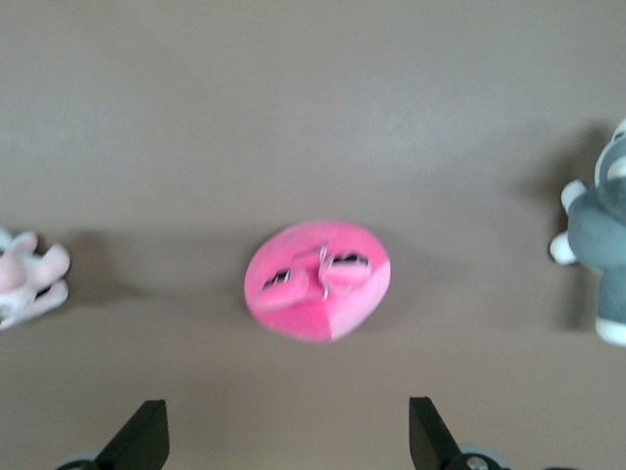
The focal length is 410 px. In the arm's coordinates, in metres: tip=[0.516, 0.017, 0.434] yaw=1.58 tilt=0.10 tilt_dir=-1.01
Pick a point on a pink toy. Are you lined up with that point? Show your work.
Pink toy: at (317, 278)
Spot straight below the gripper: (324, 272)
Error right in the image ≈ -0.008 m
Error up in the image ≈ -0.011 m
Image right, in the arm's axes = (cos(yaw), sin(yaw)) = (cos(1.58), sin(1.58)) = (-0.009, 1.000)
Image up, in the arm's axes = (-sin(yaw), cos(yaw)) = (-1.000, -0.009)
Move = error right × image right + error up × image up = -0.008 × (-0.009, 1.000) + (-0.011) × (-1.000, -0.009) = (0.011, -0.008) m
New position = tip + move = (0.516, 0.017) + (0.011, -0.008) = (0.527, 0.009) m
Length of the move = √(0.011² + (-0.008)²) = 0.014 m
Lined up (within 0.02 m)? 0.014 < 0.02, so yes
